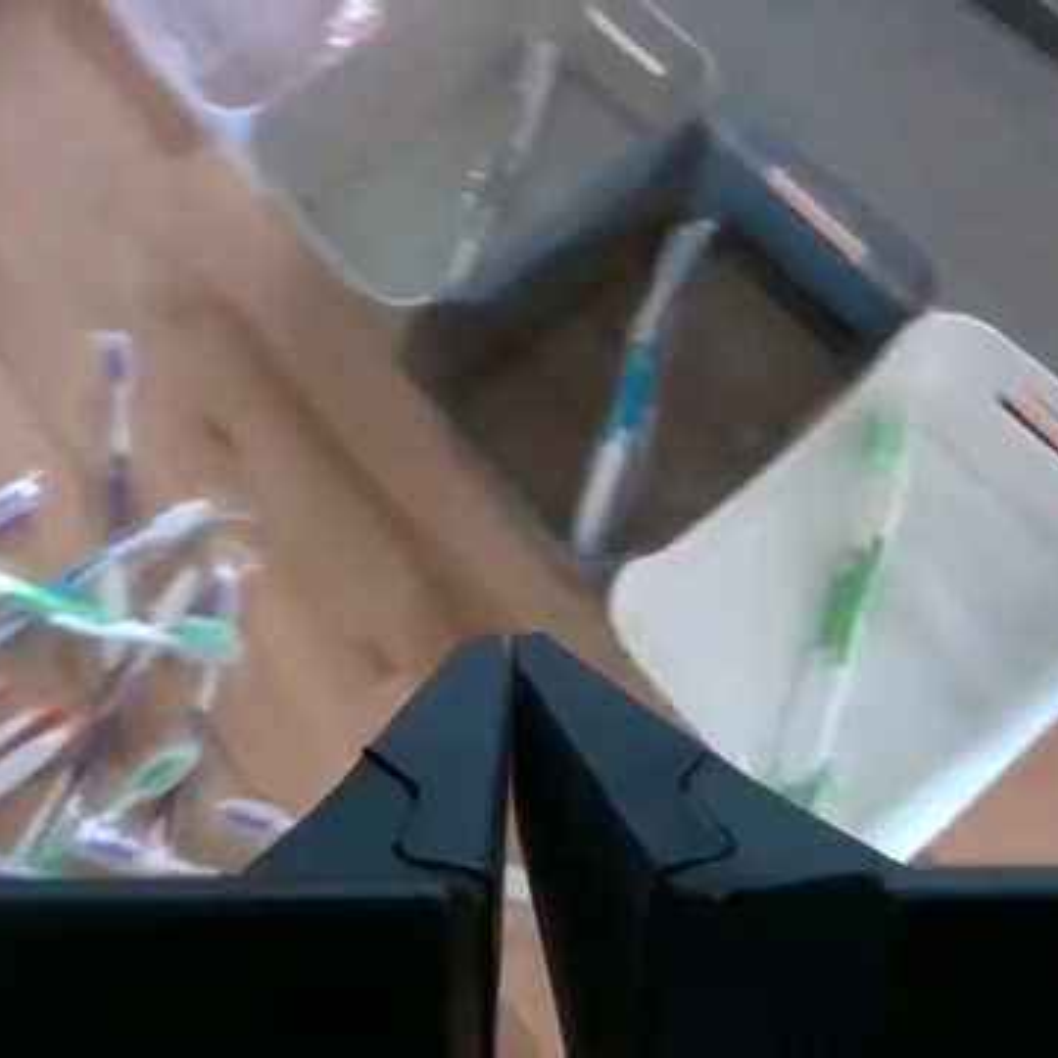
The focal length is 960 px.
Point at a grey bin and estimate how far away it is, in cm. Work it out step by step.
Position in the image: (812, 283)
Edge pixels: (484, 472), (846, 191)
Apparent size = sqrt((846 - 484)^2 + (472 - 191)^2) = 458 px
Physical size: about 20.1 cm
Distance = focal length * physical size / apparent size = 960 * 20.1 / 458 = 42.1 cm
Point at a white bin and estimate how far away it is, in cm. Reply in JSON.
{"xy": [1047, 562], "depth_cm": 41.5}
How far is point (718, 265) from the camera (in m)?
0.479
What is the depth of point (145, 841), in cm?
41.1
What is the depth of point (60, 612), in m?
0.451
